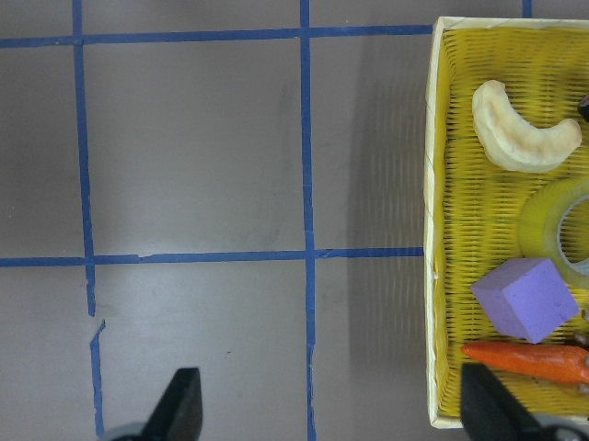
distance left right from fingers to the tape?
It comes to 22.6 cm right.

Please report the up or down distance, in the wrist camera image, between the gripper's pointing line and the tape.
Move 4.1 cm up.

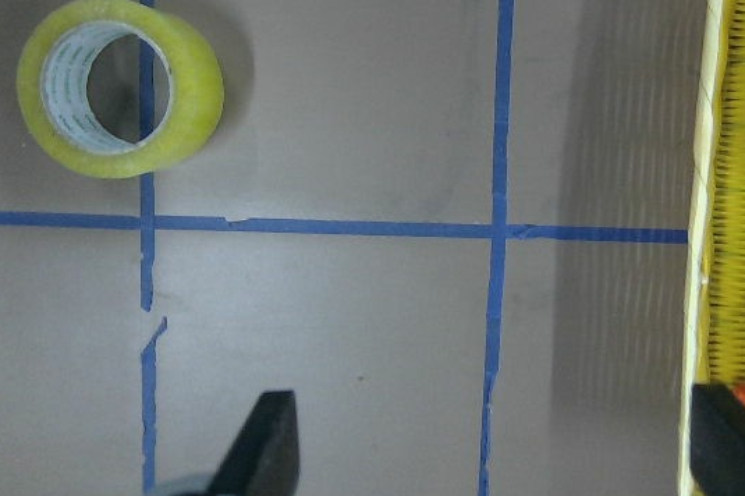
distance left right from fingers to the tape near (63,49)?
It comes to 24.5 cm left.

Please report the up or down distance, in the wrist camera image, between the gripper's pointing line and the tape.
Move 10.6 cm up.

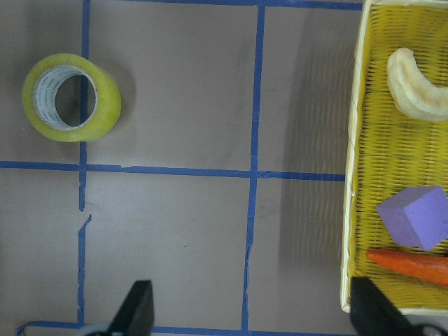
distance left right from fingers to the tape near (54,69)?
It comes to 22.8 cm left.

Please report the up or down distance, in the wrist camera image, between the gripper's pointing line and the tape.
Move 15.6 cm up.

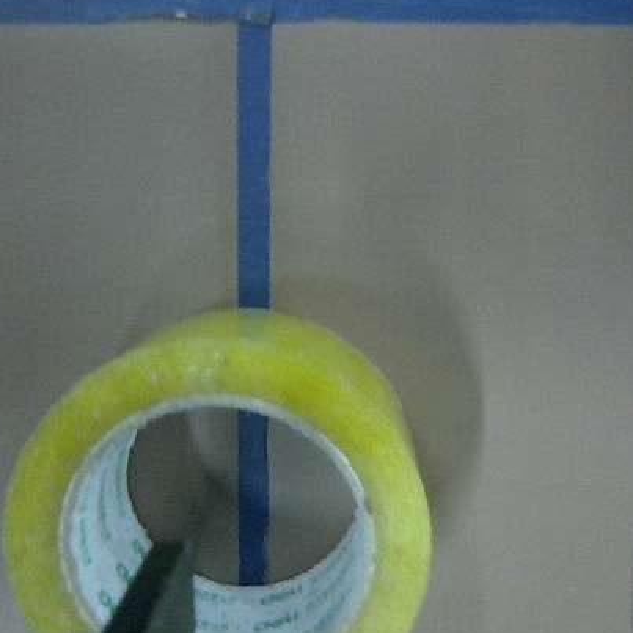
distance left right from fingers to the tape near (74,537)?
It comes to 8.6 cm left.

